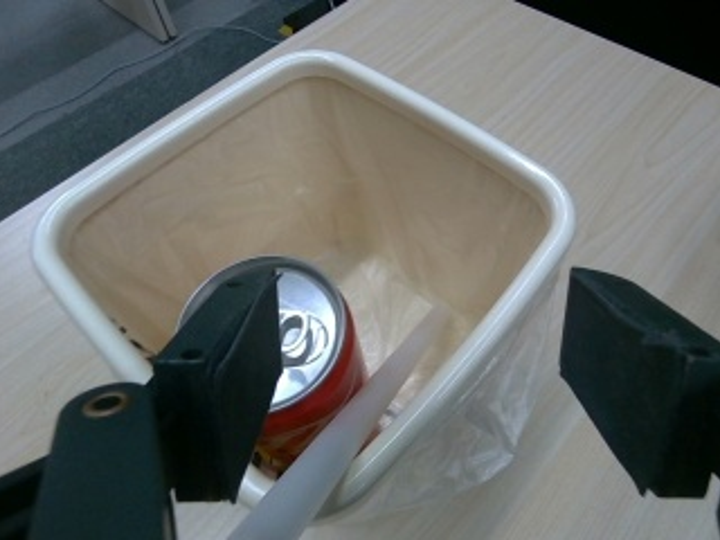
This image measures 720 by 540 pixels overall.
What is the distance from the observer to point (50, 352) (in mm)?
329

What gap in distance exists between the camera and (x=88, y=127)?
147.3 cm

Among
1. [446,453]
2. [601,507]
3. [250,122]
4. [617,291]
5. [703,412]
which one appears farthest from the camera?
[601,507]

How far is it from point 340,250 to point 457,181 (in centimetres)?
13.2

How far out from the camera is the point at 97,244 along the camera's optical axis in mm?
205

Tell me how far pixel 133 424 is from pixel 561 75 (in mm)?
474

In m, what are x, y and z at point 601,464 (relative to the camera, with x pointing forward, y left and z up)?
(0.266, -0.136, -0.110)

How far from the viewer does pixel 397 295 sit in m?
0.32

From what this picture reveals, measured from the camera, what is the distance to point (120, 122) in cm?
147.3

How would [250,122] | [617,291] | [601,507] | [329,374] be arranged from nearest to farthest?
[617,291], [329,374], [250,122], [601,507]

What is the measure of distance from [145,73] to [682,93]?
5.258 feet

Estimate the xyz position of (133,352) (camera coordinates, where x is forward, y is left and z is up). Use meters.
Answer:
(0.157, 0.071, -0.026)

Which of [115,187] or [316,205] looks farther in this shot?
[316,205]

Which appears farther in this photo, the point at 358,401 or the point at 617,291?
the point at 358,401

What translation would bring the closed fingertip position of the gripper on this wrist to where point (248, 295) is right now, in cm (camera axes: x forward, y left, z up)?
(-2.2, 3.7, 0.2)

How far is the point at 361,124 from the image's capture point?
0.800 feet

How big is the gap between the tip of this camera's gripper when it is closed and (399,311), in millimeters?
206

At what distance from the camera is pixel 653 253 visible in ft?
1.10

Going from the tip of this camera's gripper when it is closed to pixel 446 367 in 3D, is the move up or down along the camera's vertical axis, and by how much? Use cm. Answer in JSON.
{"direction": "down", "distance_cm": 2.4}

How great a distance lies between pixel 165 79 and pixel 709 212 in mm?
1604

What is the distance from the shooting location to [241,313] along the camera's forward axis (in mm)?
83

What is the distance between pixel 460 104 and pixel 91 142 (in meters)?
1.35

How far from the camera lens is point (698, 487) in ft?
0.23

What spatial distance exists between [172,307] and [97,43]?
183.4 centimetres

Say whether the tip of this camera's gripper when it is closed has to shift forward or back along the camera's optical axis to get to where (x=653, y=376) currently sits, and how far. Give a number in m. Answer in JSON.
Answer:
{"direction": "back", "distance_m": 0.042}

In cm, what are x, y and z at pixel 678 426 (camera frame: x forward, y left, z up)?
(6.6, -4.5, -2.2)

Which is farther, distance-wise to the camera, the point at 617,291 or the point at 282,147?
the point at 282,147
